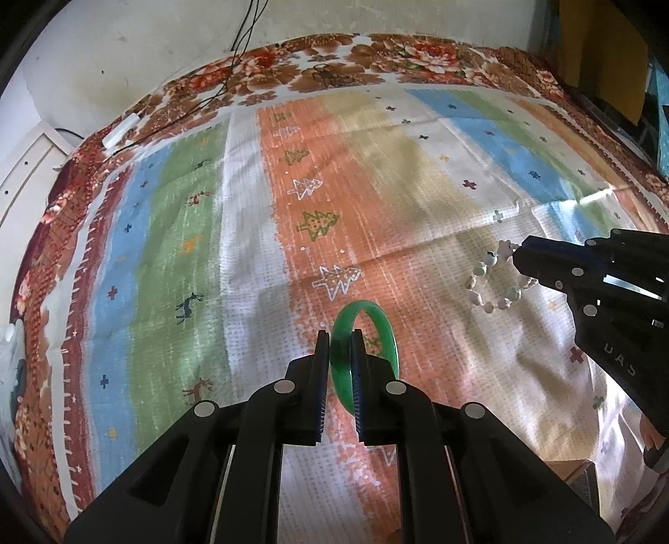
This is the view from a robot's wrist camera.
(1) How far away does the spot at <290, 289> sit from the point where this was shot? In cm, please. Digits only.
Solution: 21.7
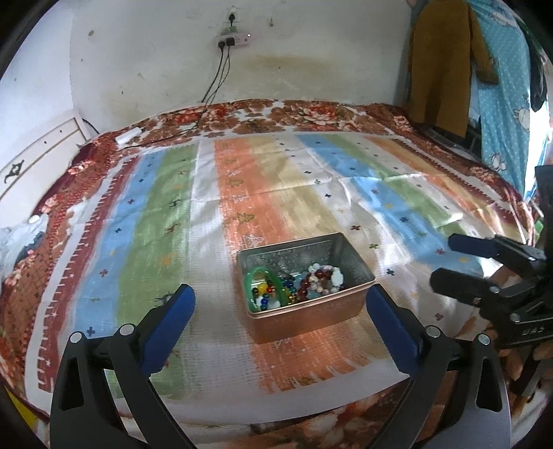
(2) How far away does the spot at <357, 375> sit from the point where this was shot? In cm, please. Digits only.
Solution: 16.6
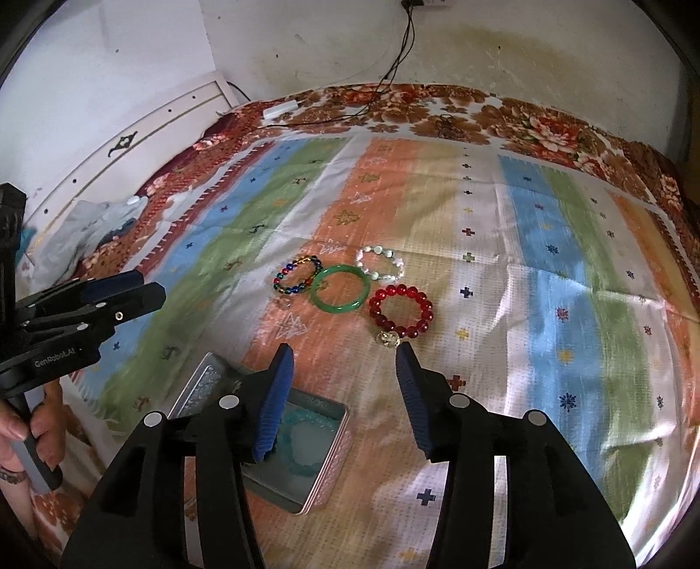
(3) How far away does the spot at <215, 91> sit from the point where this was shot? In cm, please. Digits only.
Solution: 88.7
